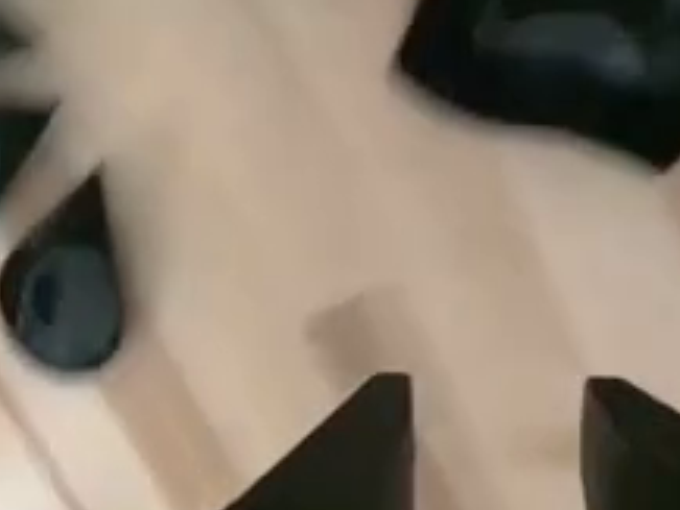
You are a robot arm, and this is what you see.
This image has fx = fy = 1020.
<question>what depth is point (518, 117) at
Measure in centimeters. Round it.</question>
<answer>About 30 centimeters</answer>
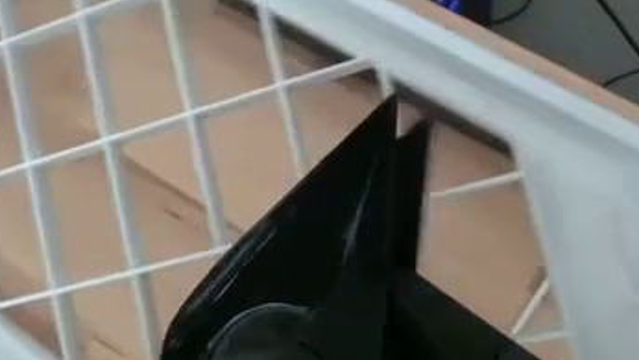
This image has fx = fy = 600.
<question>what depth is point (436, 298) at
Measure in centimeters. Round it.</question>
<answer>About 9 centimeters</answer>
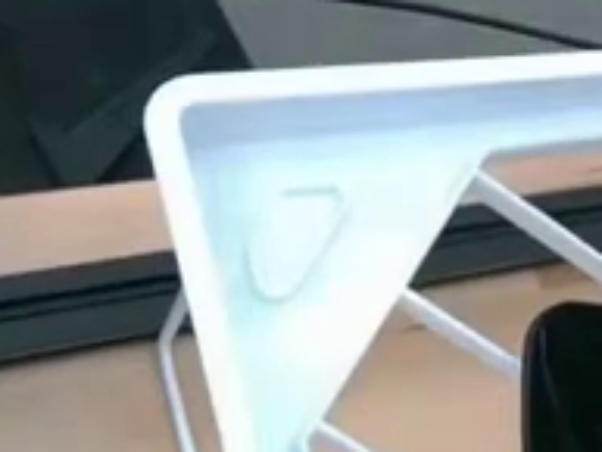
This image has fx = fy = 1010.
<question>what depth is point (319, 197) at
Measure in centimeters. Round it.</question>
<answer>About 16 centimeters</answer>
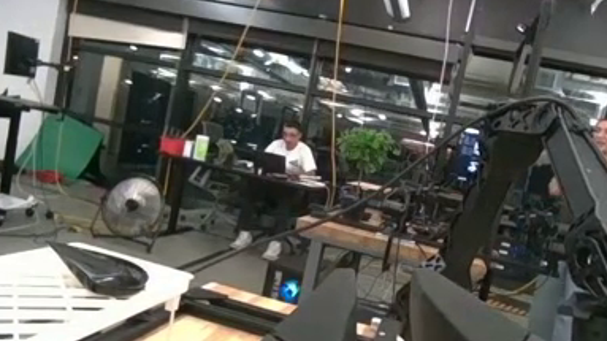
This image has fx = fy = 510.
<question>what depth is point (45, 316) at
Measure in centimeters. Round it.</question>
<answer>About 37 centimeters</answer>
